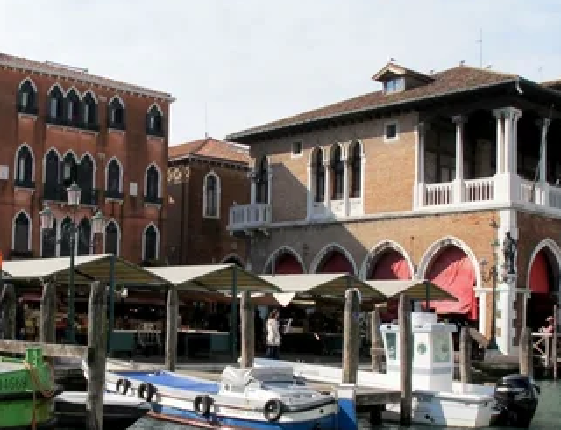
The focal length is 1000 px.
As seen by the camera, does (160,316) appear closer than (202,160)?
Yes

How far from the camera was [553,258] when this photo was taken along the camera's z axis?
29.6m

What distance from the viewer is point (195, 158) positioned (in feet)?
126

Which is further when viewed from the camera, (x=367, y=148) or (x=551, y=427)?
(x=367, y=148)

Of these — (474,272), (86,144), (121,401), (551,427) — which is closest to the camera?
(121,401)

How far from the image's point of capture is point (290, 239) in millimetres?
33866

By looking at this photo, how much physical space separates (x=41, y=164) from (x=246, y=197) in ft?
32.1

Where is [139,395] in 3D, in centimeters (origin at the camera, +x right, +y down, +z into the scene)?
(-231, 296, 1621)

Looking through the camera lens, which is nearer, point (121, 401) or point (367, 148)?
point (121, 401)

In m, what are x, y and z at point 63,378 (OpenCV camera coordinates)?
(-3.51, 2.64, 15.96)

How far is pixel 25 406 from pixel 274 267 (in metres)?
23.5

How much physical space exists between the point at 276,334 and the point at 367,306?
6.15m

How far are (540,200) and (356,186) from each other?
609 centimetres

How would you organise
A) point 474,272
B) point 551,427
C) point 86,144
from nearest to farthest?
point 551,427
point 474,272
point 86,144

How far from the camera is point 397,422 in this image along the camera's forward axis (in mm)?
17421

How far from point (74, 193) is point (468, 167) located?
1670 cm

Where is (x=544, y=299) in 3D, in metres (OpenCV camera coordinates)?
(7.77, 2.51, 30.29)

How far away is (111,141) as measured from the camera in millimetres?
34296

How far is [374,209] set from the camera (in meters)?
31.2

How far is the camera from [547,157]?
3466 centimetres

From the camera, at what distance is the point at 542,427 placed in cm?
1752

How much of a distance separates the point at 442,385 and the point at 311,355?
35.0ft

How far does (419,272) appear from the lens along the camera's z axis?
29.5m
